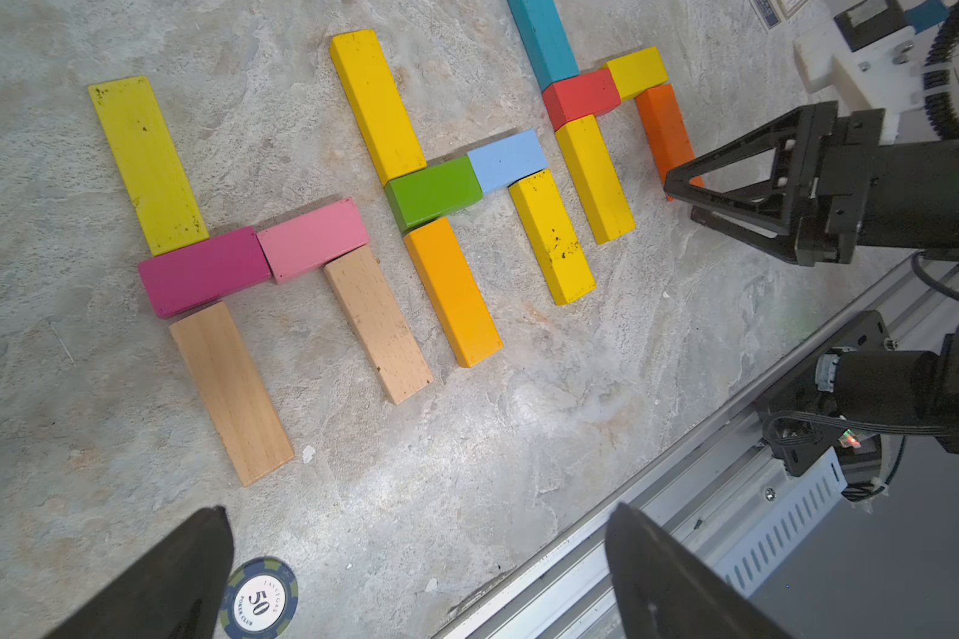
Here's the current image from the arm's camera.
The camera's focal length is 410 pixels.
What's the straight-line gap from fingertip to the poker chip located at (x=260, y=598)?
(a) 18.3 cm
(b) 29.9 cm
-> (a)
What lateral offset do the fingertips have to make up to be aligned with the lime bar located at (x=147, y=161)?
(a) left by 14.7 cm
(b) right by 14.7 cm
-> (a)
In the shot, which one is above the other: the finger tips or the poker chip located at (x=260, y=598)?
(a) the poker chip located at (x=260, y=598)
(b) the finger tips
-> (b)
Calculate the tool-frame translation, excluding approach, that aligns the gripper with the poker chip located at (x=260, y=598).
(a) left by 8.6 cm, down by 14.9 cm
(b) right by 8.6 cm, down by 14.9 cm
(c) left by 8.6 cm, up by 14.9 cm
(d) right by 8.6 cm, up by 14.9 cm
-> (a)
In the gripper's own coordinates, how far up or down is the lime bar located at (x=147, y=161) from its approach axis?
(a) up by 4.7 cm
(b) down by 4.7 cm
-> (a)
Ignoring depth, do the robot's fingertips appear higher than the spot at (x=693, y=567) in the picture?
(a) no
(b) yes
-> (b)
